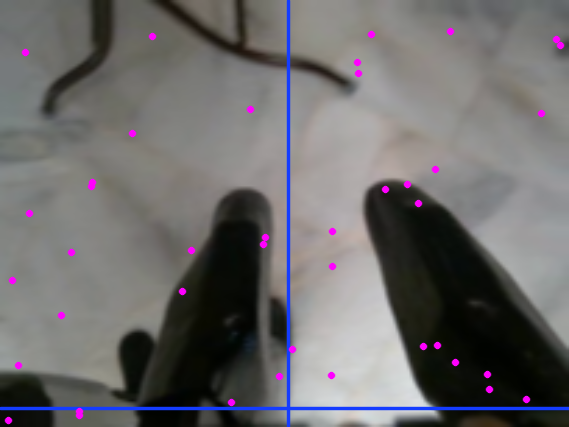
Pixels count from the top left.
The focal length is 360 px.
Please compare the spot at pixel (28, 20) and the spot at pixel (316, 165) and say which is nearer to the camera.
the spot at pixel (316, 165)
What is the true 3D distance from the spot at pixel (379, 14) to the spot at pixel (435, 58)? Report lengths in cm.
15.7 cm
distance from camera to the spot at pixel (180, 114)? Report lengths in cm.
78.7 cm
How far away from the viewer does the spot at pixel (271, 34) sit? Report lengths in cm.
78.4 cm
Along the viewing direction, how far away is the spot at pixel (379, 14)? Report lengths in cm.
78.7 cm
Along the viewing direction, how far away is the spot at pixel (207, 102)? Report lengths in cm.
78.1 cm
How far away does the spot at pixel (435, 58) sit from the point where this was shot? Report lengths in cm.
77.0 cm
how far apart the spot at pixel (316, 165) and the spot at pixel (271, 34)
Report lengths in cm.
32.8 cm
